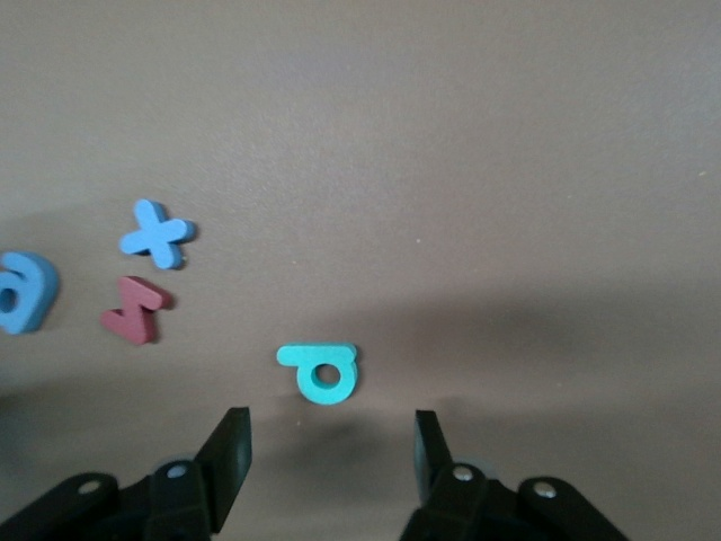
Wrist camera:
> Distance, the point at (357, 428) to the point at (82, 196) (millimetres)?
157
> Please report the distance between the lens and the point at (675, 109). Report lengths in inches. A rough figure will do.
7
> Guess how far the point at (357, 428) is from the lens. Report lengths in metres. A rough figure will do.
0.18
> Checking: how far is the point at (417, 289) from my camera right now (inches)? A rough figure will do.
7
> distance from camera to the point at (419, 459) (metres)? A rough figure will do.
0.14
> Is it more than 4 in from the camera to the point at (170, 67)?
yes
